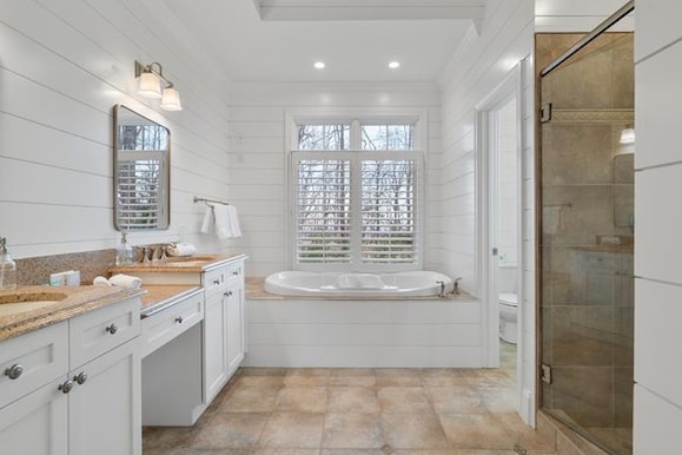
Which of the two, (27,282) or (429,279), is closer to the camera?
(27,282)

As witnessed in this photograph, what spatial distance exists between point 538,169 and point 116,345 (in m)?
2.17

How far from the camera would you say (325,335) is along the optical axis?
2967mm

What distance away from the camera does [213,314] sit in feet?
7.47

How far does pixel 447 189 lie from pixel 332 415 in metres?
2.46

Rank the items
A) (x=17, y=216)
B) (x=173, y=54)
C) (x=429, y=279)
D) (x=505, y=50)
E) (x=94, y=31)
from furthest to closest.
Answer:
(x=429, y=279), (x=173, y=54), (x=505, y=50), (x=94, y=31), (x=17, y=216)

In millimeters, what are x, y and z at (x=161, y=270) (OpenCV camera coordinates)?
(-1018, 245, 2105)

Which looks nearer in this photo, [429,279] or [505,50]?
[505,50]

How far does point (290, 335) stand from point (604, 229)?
2270 millimetres

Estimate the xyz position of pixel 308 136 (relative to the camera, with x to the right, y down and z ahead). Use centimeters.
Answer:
(-37, -104, 418)

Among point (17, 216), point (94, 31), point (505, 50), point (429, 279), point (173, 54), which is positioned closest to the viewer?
point (17, 216)

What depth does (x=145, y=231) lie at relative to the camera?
2409 mm

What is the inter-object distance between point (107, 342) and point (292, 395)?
1555mm

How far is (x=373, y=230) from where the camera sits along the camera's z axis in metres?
4.00

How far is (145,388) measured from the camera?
83.7 inches

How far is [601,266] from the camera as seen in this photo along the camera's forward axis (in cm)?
190

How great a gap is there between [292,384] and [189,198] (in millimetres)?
1714

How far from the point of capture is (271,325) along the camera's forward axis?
2.99m

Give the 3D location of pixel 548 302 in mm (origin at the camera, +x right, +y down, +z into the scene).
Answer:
(1159, 418, 2013)

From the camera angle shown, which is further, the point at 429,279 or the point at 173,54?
the point at 429,279

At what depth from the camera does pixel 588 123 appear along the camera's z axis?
193 centimetres

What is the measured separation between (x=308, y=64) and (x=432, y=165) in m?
1.66

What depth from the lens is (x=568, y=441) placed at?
5.86 ft
